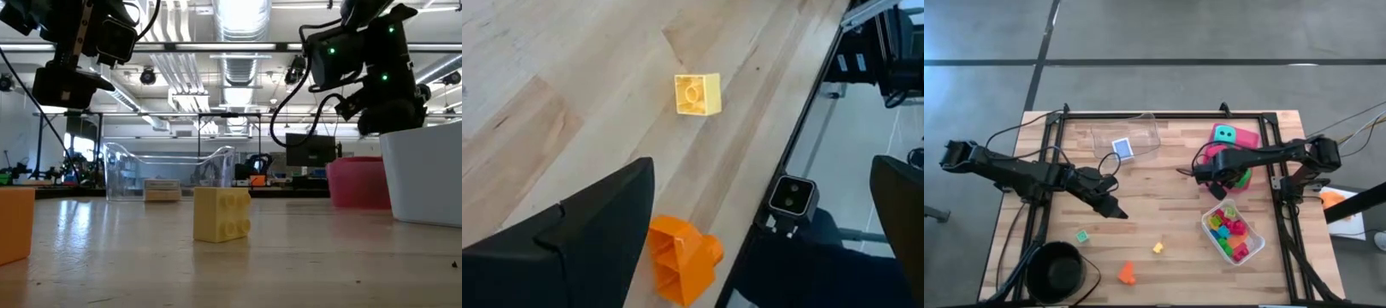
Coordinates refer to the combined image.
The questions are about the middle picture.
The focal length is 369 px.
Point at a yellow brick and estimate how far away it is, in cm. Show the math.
Position in the image: (697, 92)
Edge pixels: (674, 96), (721, 94)
Size in pixels = √((721 − 674)² + (96 − 94)²) = 47 px
Physical size ≈ 3.9 cm
Depth = focal length × physical size / size in pixels = 369 × 3.9 / 47 = 30.6 cm
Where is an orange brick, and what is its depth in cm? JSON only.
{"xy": [682, 254], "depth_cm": 27.1}
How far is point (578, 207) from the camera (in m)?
0.073
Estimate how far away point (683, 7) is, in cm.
30.2
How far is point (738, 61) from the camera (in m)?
0.369
